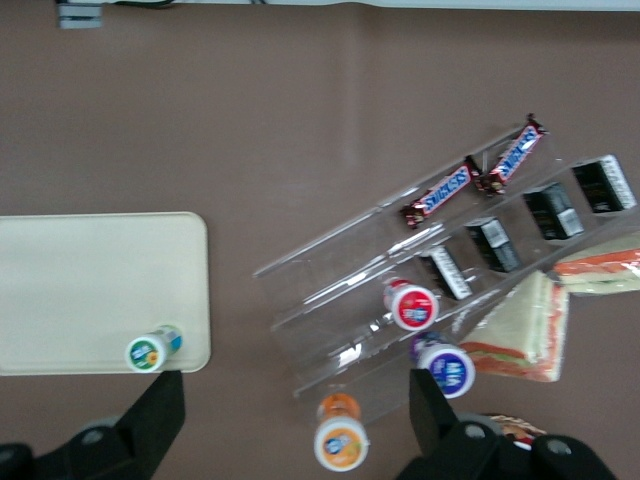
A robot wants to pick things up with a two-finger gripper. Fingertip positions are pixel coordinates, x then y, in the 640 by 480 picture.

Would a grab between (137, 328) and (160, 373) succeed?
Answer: Yes

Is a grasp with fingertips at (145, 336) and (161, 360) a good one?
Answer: No

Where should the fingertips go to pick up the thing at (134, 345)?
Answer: [[140, 328], [167, 368]]

